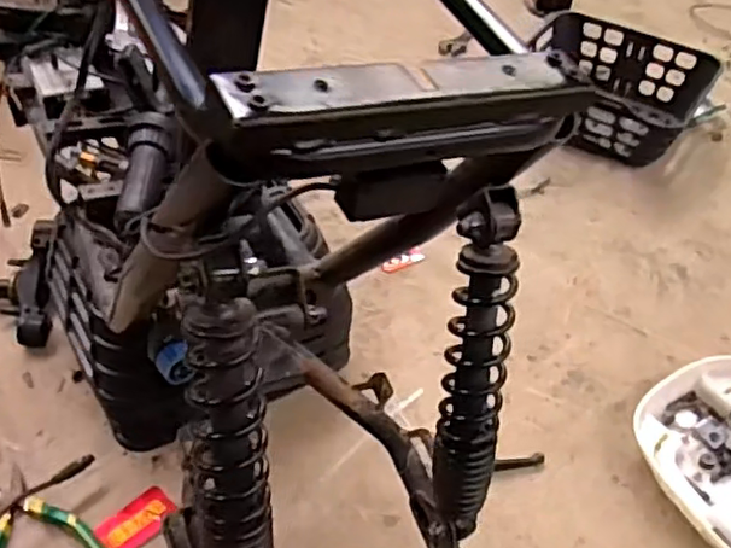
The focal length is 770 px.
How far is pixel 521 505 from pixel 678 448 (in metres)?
0.226

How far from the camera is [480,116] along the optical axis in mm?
396

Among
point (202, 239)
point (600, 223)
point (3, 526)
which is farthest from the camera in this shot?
point (600, 223)

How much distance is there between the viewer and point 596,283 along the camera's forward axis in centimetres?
120.4

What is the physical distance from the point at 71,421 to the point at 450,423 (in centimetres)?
58.6

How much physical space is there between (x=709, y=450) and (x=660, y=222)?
480 mm

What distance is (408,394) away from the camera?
3.284 feet

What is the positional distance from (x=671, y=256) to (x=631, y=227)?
0.088 metres

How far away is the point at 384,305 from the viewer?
1143 millimetres

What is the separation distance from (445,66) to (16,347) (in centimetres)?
85.8

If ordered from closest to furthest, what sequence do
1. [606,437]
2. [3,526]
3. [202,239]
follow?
[202,239] < [3,526] < [606,437]

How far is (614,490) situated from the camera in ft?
3.022

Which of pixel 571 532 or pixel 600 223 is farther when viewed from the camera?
pixel 600 223

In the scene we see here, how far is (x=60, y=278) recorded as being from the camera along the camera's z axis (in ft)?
2.972

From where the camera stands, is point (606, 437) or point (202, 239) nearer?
point (202, 239)

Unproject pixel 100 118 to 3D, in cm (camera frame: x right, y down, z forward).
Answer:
(-29.9, -17.1, 90.7)

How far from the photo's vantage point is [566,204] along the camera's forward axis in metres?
1.366

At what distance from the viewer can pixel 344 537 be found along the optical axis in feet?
2.799

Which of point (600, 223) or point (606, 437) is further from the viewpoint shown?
point (600, 223)

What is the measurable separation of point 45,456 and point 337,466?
0.359m

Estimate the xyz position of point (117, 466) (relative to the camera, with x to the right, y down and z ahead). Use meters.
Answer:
(-0.303, 0.238, 0.927)

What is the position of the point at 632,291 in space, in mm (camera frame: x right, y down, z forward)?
(420, 31, 1193)

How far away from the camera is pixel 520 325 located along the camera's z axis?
1.118 metres
